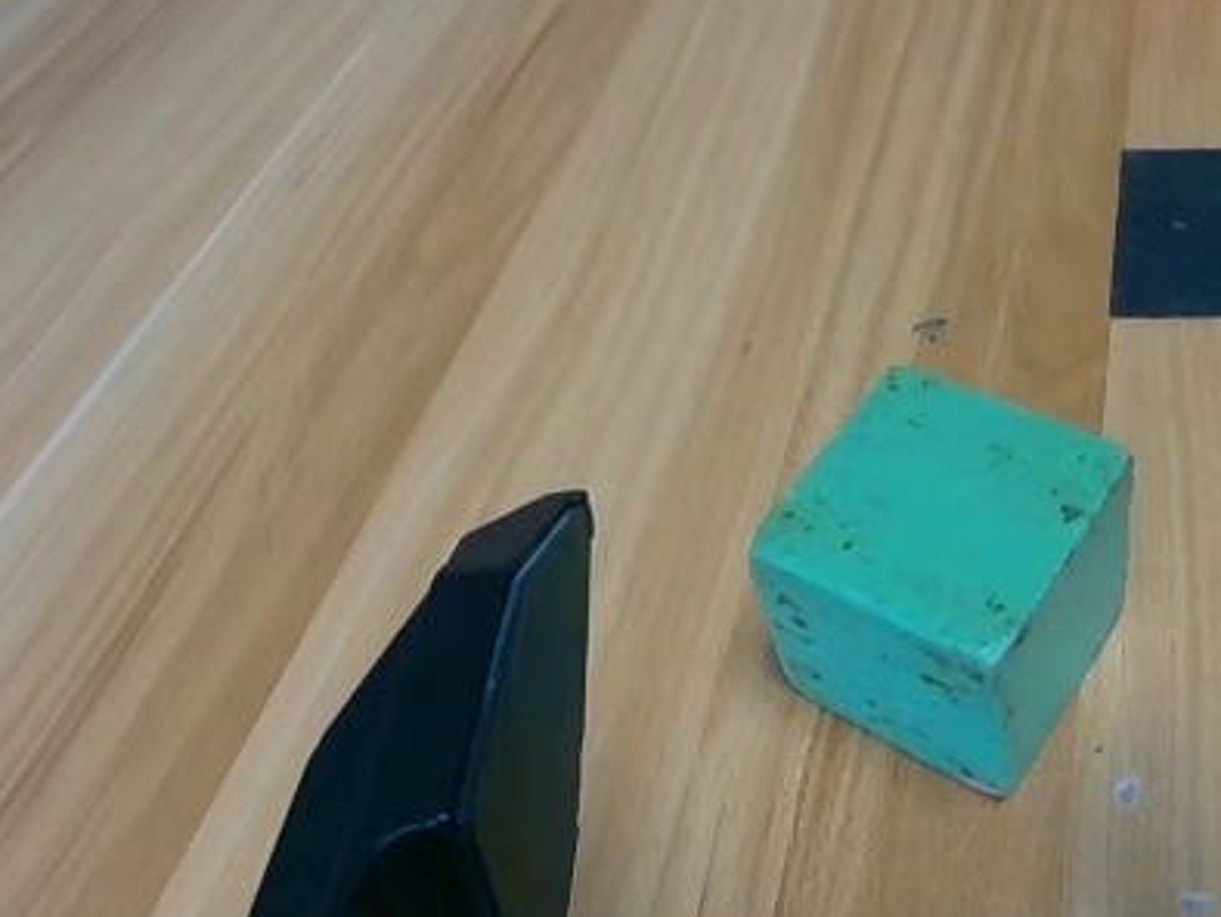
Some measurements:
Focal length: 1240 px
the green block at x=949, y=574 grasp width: 56 mm
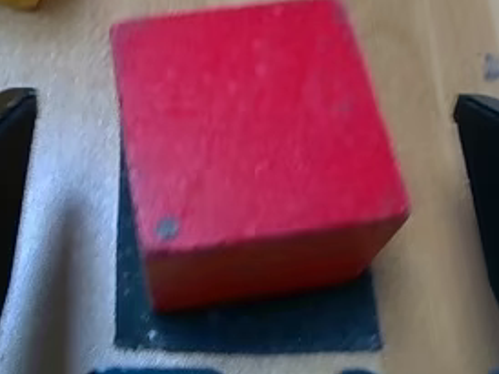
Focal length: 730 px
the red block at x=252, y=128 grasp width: 42 mm
